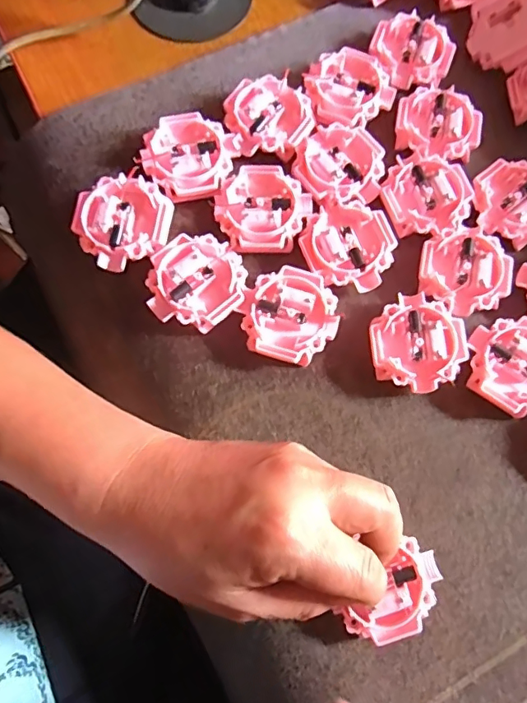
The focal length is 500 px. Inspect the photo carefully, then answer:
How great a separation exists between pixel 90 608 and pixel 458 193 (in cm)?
34.8

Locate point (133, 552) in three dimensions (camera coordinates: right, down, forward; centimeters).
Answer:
(-5.3, 8.5, 20.7)

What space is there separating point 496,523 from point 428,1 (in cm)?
34.9

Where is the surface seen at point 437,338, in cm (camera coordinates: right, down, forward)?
(9.7, -0.6, 26.6)

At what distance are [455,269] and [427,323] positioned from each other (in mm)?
39

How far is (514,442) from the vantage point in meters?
0.260

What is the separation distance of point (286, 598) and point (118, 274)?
0.197 metres

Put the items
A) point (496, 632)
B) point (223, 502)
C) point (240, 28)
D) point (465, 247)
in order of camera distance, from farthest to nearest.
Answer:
point (240, 28) → point (465, 247) → point (496, 632) → point (223, 502)

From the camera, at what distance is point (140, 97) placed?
0.342 metres

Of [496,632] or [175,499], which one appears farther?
[496,632]

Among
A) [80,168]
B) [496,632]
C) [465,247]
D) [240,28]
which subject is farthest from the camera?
[240,28]

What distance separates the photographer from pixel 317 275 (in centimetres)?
28.3

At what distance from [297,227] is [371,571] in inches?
7.56

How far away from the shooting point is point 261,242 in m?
0.294

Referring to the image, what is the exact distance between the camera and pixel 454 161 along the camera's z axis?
1.009 ft

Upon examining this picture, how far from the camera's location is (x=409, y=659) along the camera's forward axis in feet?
0.756

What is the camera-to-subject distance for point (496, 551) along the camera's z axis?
244 millimetres

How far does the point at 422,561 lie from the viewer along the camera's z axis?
23.3cm

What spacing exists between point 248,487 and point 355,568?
0.054 metres

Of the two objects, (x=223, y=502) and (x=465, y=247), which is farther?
(x=465, y=247)

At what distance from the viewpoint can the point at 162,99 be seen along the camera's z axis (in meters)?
0.342

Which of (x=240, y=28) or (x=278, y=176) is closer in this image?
(x=278, y=176)

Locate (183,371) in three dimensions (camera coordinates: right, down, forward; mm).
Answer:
(-42, 13, 282)
